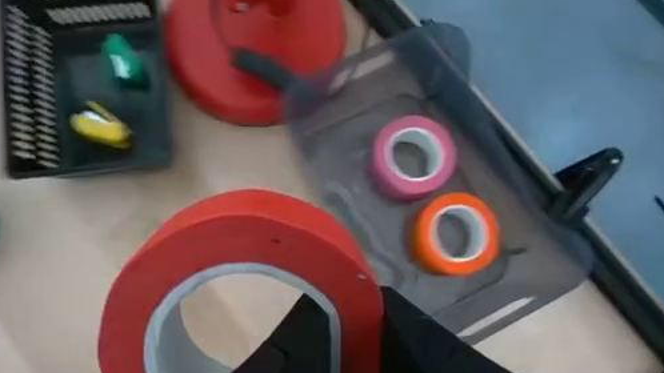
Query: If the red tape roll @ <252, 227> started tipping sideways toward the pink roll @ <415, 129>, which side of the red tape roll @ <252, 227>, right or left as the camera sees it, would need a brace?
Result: right
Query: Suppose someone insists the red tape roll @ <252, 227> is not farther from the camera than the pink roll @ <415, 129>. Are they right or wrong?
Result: right
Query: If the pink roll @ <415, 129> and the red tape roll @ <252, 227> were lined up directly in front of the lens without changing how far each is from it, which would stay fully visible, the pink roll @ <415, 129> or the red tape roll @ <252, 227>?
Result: the red tape roll
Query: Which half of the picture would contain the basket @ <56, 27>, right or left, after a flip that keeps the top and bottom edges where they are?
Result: right
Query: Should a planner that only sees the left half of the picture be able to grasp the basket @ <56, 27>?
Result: yes
